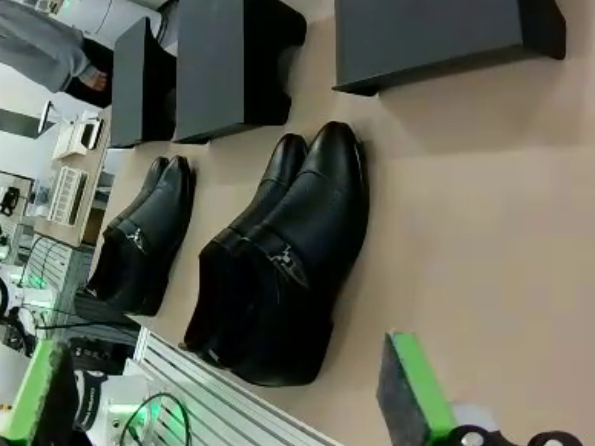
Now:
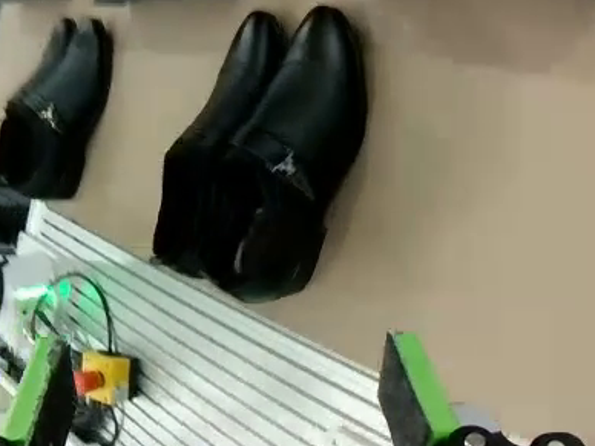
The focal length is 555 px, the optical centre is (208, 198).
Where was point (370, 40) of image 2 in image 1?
[374, 149]
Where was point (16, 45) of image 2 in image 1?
[127, 184]
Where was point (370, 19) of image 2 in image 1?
[375, 130]
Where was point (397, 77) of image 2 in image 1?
[396, 178]
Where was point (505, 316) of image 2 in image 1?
[483, 392]
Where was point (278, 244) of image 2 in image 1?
[277, 329]
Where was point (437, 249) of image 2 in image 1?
[424, 332]
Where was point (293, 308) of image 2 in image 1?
[307, 400]
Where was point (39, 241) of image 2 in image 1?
[141, 366]
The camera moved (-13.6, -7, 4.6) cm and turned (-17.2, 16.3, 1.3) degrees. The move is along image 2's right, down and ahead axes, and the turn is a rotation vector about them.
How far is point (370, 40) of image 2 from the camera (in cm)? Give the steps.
In image 1: (374, 149)
Lens distortion: too large to triangulate
Depth ≈ 47.9 cm
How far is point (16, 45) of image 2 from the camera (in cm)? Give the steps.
In image 1: (127, 184)
Lens distortion: too large to triangulate
Depth ≈ 101.3 cm
